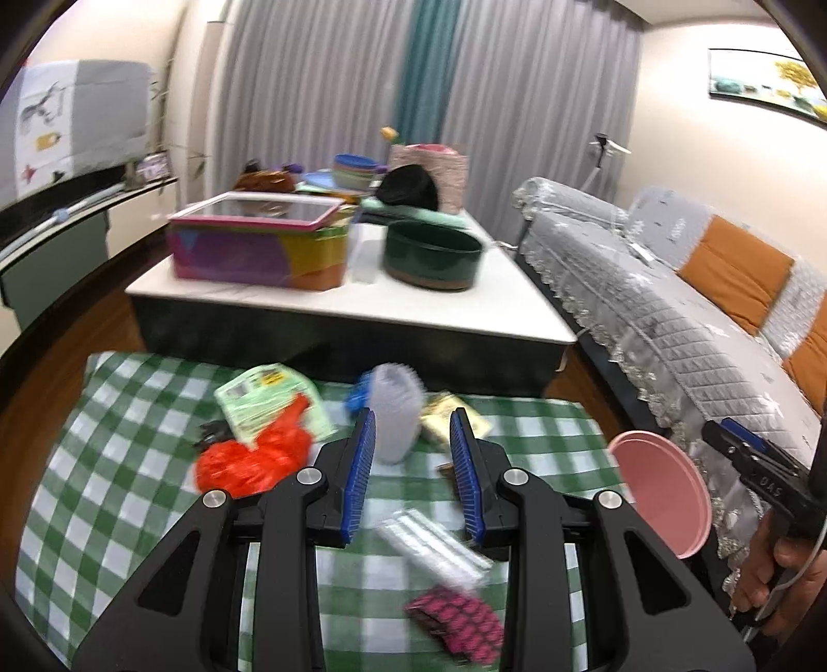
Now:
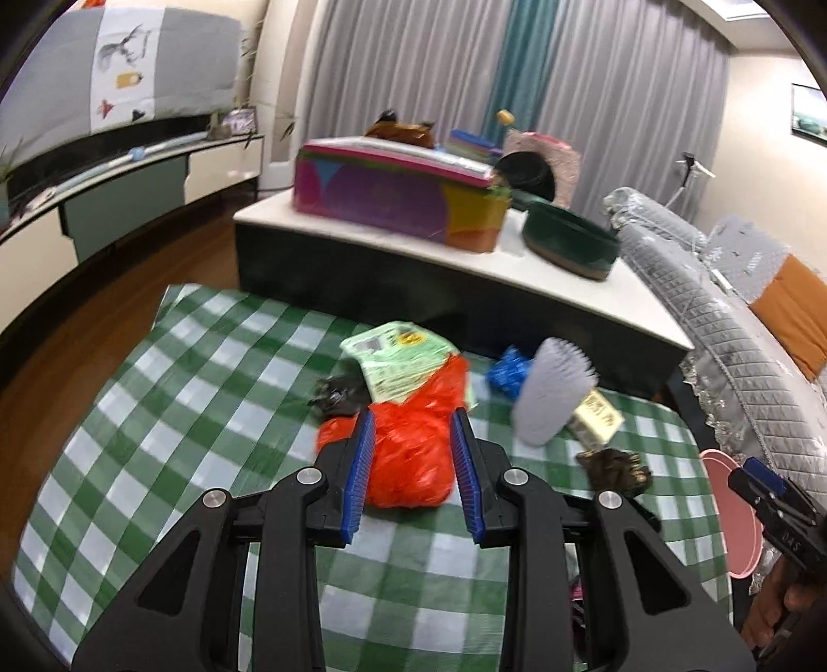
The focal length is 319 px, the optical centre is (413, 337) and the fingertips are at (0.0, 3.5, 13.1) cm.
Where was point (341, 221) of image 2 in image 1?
[208, 281]
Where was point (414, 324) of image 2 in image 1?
[279, 364]
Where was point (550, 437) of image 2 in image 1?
[405, 454]
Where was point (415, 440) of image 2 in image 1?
[249, 470]
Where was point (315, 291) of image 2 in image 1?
[202, 344]
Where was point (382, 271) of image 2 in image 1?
[250, 319]
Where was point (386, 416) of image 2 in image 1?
[223, 454]
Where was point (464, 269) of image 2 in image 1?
[306, 310]
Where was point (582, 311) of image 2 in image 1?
[429, 329]
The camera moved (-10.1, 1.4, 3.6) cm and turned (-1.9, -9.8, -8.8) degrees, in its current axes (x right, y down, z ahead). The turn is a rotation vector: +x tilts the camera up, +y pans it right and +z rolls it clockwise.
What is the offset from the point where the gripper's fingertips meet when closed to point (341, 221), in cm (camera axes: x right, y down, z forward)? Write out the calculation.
Match in image 1: (208, 281)
Lens distortion: too large to triangulate
Depth by eye ~ 33.0 cm
Right of the camera ~ -8.0 cm
Down from the camera ~ -12.8 cm
Offset = (right, down, depth) - fingertips = (-8.0, -12.8, 33.0) - (0.0, 3.5, 13.1) = (-8.0, -16.3, 19.9) cm
Between the fingers? no
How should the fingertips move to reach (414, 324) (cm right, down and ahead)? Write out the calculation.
Match in image 1: (279, 364)
Lens distortion: too large to triangulate
Depth by eye ~ 34.6 cm
Right of the camera = (x - centre x) * depth / focal length = (414 - 413) * 34.6 / 319 = 0.1 cm
Down from the camera = (y - centre y) * depth / focal length = (324 - 337) * 34.6 / 319 = -1.4 cm
Offset = (right, down, depth) - fingertips = (0.1, -1.4, 34.6) - (0.0, 3.5, 13.1) = (0.1, -4.9, 21.5) cm
Between the fingers? no
